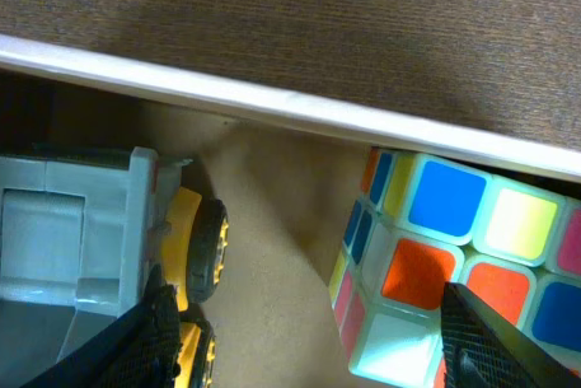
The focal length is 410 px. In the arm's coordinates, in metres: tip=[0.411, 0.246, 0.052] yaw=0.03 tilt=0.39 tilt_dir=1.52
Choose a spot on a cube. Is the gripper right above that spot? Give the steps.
Cube: at (473, 267)
Going straight down, the gripper lands at: (292, 244)
Gap right in the image ≈ 0.046 m
Gap up in the image ≈ 0.006 m (measured parallel to the ground, though from here the point appears below the landing spot)
Image right, in the arm's axes = (cos(yaw), sin(yaw)) = (cos(0.03), sin(0.03)) = (1.000, 0.030)
Image up, in the arm's axes = (-sin(yaw), cos(yaw)) = (-0.030, 1.000)
Move = gap right · image right + gap up · image up = 0.046 · (1.000, 0.030) + 0.006 · (-0.030, 1.000) = (0.046, 0.007) m
Target = tip + move = (0.411, 0.246) + (0.046, 0.007) = (0.457, 0.253) m
Distance to move = √(0.046² + 0.007²) = 0.047 m
Lined up (within 0.02 m)? 0.047 ≥ 0.02, so no
